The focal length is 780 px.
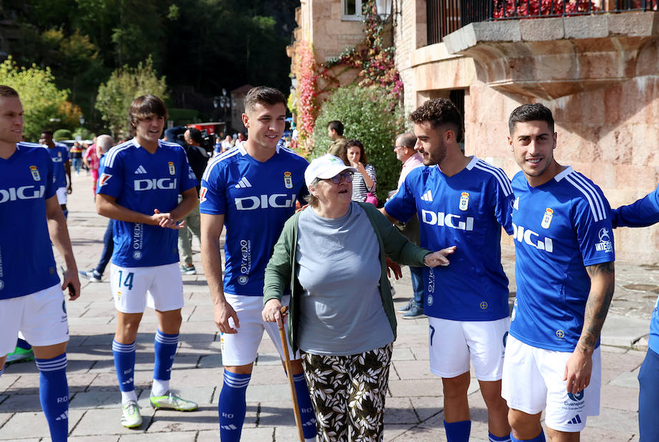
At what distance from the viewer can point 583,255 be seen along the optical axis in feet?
10.8

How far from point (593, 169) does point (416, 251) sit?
7717 mm

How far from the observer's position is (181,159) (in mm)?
5553

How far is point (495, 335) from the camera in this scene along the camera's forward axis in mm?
3822

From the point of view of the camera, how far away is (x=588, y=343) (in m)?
3.24

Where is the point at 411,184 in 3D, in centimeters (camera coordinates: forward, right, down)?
(417, 44, -20)

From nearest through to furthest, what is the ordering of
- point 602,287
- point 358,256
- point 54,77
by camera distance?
point 602,287, point 358,256, point 54,77

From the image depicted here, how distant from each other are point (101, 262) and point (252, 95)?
6692mm

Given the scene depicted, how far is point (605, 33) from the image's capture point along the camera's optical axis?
9750mm

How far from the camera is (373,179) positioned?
8393 mm

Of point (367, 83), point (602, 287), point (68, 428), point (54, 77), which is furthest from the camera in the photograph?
point (54, 77)

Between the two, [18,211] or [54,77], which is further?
[54,77]

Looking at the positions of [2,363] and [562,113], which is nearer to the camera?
[2,363]

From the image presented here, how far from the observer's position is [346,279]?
3811mm

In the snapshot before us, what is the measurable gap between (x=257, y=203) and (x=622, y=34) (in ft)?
23.6

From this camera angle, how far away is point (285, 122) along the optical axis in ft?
14.3

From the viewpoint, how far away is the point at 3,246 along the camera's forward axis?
14.4 feet

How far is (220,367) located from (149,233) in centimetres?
172

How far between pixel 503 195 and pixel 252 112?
1.41 meters

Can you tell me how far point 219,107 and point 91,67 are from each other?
14047 millimetres

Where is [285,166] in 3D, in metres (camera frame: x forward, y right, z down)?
(4.35, -0.24, -0.30)

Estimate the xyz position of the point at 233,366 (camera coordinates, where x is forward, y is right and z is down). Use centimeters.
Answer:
(427, -51, 79)

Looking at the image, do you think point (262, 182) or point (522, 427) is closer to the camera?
point (522, 427)
